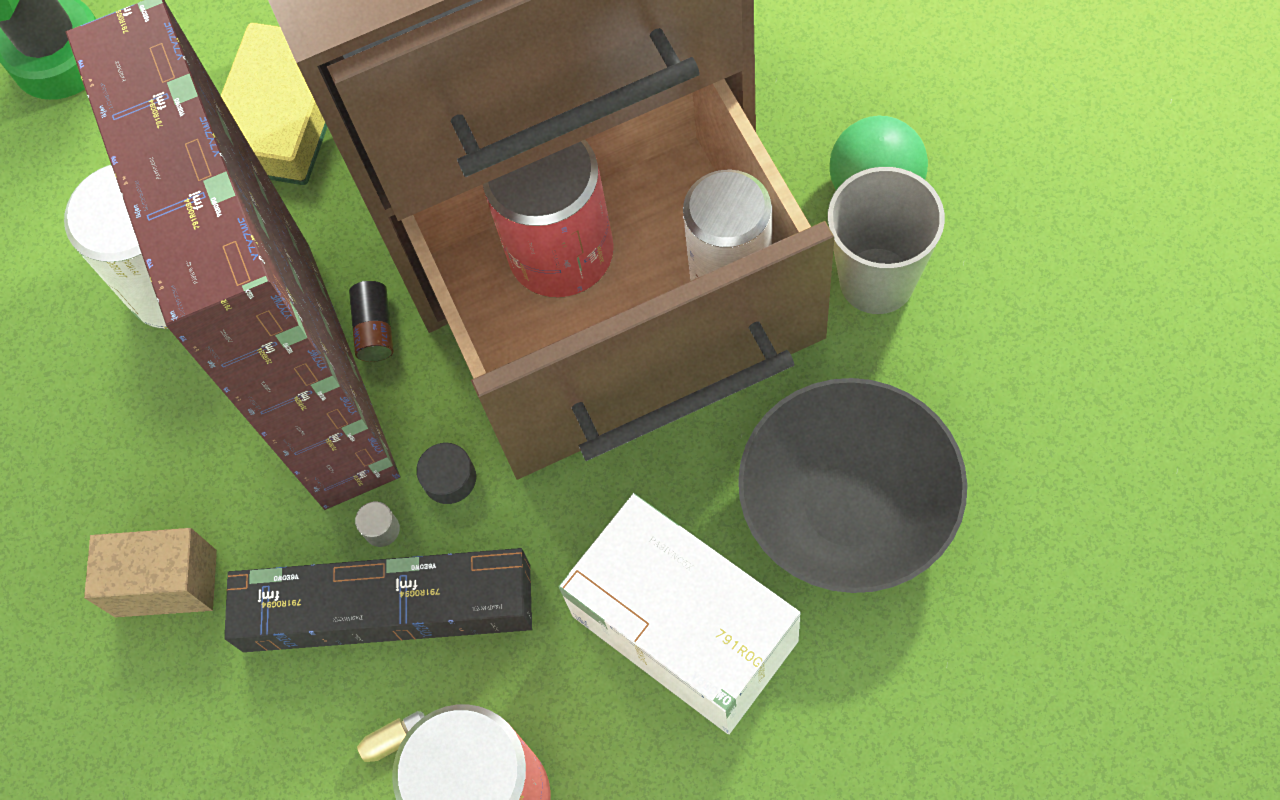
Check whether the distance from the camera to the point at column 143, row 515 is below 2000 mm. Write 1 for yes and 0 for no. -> 1
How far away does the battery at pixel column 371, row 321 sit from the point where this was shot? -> 1034 mm.
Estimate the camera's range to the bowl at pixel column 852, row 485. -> 985 mm.
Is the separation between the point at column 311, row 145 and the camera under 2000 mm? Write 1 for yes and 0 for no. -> 1
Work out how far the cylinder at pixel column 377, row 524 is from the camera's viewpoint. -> 979 mm.
